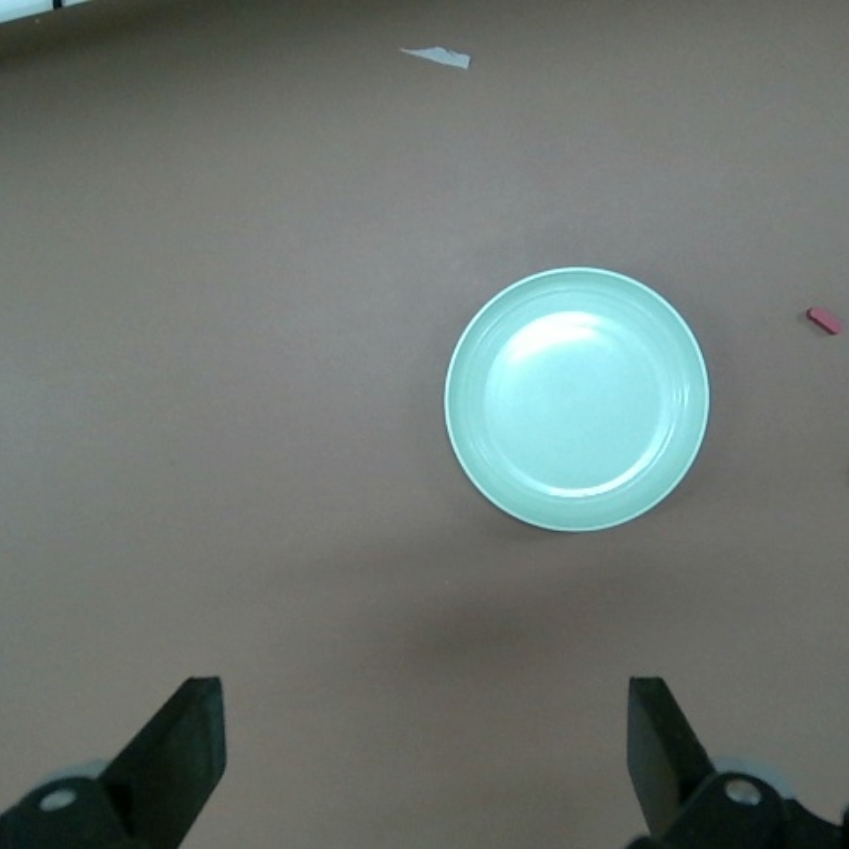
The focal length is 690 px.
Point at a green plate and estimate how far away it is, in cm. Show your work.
Position in the image: (577, 381)
Edges: (444, 398), (708, 398)
Apparent span = 708 - 444 = 264 px
Real span ≈ 19.6 cm
Depth = focal length * real span / apparent span = 690 * 19.6 / 264 = 51.2 cm
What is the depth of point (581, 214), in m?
0.526
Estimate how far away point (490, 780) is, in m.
0.559
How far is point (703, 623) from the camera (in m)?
0.545
